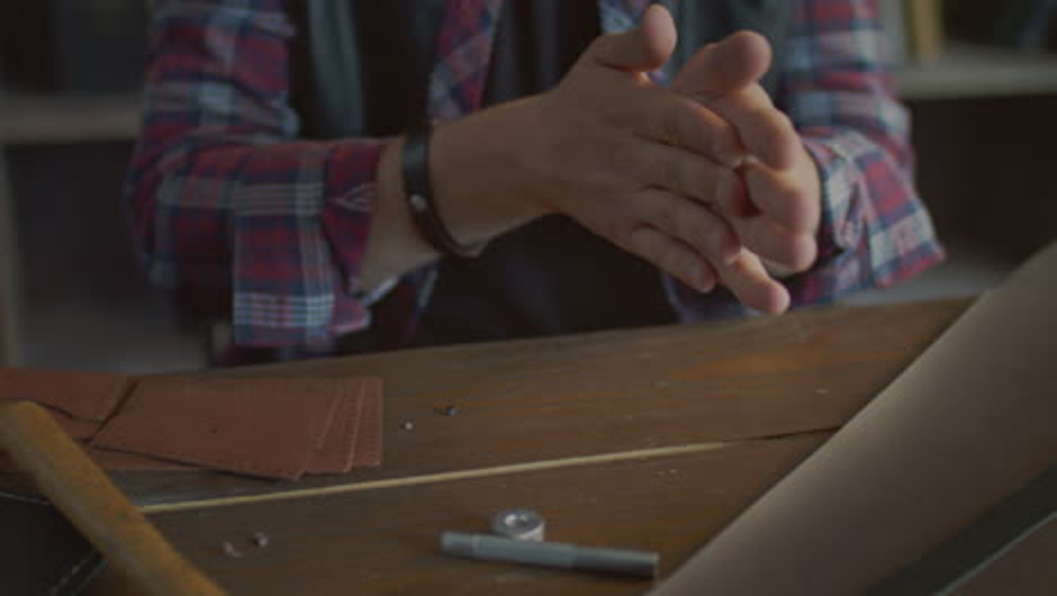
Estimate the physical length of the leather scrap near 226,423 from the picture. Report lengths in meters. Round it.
0.11
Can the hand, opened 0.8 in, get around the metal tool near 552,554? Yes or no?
yes
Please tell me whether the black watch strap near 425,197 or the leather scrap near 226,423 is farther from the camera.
black watch strap
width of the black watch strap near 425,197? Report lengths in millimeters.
15
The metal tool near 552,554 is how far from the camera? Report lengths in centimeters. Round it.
67
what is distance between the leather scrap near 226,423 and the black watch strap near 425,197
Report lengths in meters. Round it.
0.22
